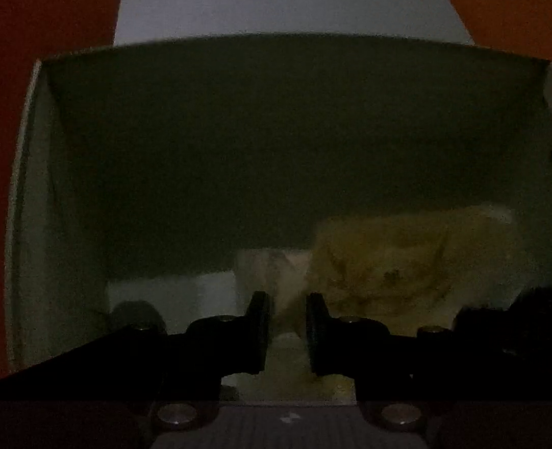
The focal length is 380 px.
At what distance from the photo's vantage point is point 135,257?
0.252 m

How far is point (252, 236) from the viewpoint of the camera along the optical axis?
26.4cm

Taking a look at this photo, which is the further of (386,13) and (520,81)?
(386,13)

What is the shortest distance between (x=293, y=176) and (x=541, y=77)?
0.658 feet

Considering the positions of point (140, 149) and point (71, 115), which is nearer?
point (71, 115)

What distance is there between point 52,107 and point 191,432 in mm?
193

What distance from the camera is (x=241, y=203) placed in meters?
0.269

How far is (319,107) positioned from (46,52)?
295 millimetres

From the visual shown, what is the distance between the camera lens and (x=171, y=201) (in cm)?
26.6

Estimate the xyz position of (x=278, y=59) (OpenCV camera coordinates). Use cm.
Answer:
(0.1, -8.8, 19.2)

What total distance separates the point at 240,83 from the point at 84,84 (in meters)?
0.089

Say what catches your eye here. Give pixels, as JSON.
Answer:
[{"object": "box", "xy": [33, 215]}]

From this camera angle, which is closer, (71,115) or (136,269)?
(71,115)

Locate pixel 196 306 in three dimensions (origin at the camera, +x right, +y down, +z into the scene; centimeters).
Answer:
(-5.3, 5.5, 24.7)

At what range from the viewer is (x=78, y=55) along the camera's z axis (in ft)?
0.535

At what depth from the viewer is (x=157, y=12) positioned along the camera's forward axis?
28.9 cm

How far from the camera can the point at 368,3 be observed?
0.322 m

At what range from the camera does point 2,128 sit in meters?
0.284
